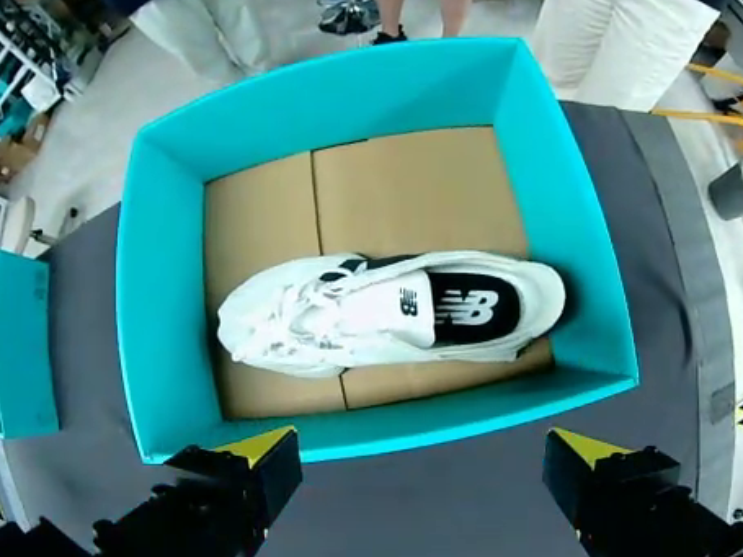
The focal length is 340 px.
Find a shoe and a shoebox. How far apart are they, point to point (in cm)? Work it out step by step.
Shoe: at (351, 317), depth ≈ 23.6 cm
Shoebox: at (368, 89), depth ≈ 26.4 cm
Difference in the image plane ≈ 20.6 cm
Depth difference = 26.4 - 23.6 = 2.8 cm
Distance = √(difference in the image plane² + depth difference²) = √(20.6² + 2.8²) = 20.8 cm
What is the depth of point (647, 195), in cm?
36.0
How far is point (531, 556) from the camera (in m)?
0.308
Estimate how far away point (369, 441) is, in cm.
19.0
